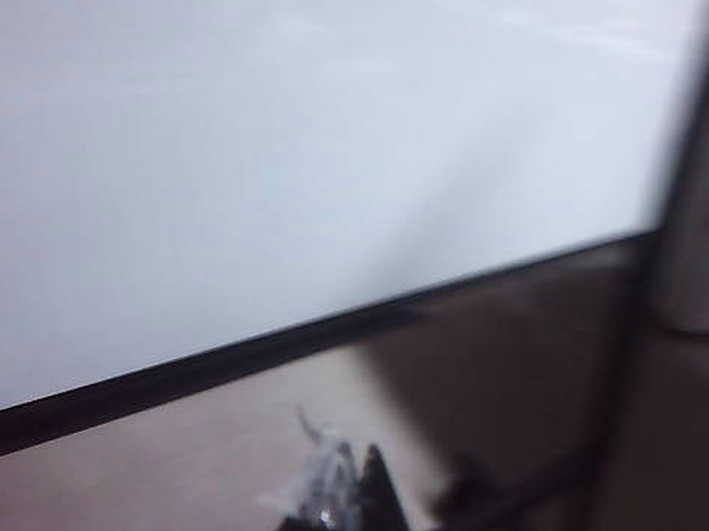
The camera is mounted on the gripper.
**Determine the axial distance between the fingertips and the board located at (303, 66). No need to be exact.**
37 cm.

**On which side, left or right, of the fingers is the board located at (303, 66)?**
Left.

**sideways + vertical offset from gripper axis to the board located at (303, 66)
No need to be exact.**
7 cm left / 6 cm down.

